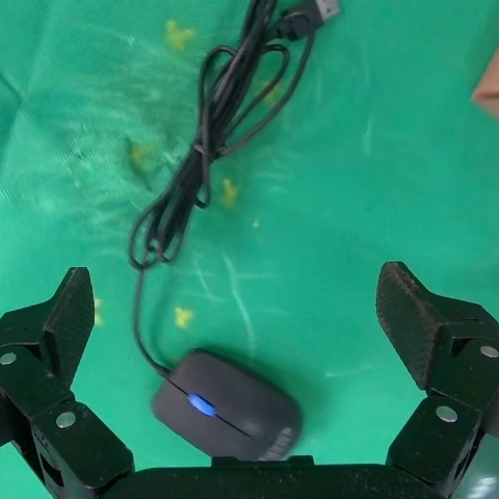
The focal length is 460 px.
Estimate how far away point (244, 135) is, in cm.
24.5
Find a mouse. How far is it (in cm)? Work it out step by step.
Position in the image: (228, 402)
Opposite edges: (204, 452), (248, 370)
Size in the image = √((248 - 204)² + (452 - 370)²) = 93 px
True size ≈ 6.4 cm
Depth = focal length · true size / size in the image = 460 · 6.4 / 93 = 31.7 cm
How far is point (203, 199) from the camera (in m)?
0.249
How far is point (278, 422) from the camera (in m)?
0.308
